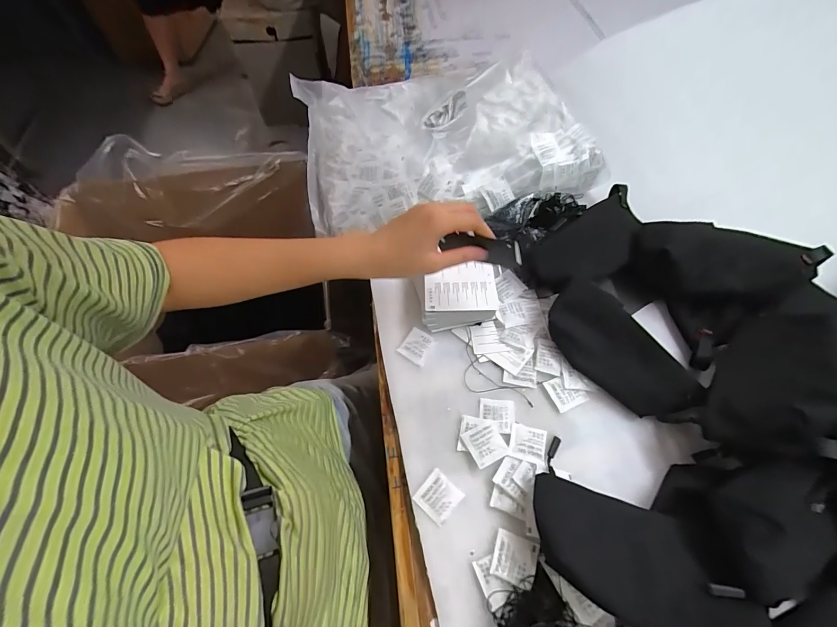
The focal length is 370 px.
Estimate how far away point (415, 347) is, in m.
0.475
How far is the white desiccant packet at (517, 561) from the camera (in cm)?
35.6
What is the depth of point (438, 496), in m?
0.383
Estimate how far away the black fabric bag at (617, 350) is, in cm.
44.4
